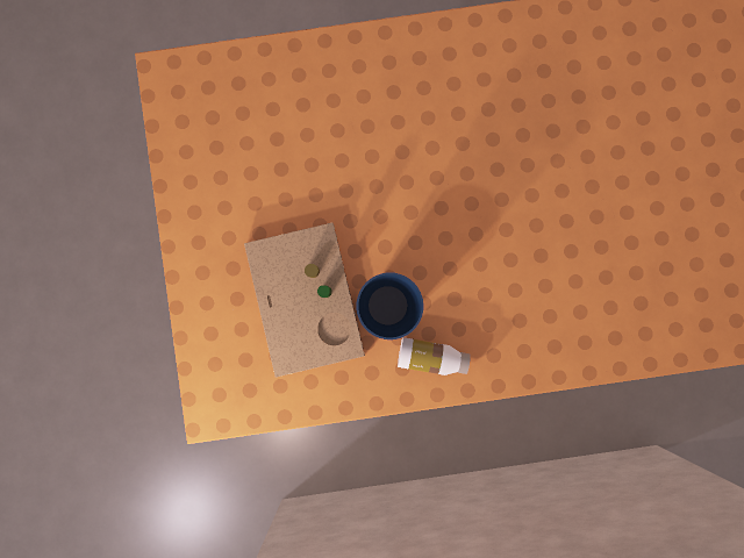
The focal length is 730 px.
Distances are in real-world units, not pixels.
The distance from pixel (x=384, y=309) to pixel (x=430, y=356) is 0.10 meters.
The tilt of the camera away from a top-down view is 2 deg.
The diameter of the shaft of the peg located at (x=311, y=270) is 0.02 meters.
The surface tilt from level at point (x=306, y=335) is 0 deg.
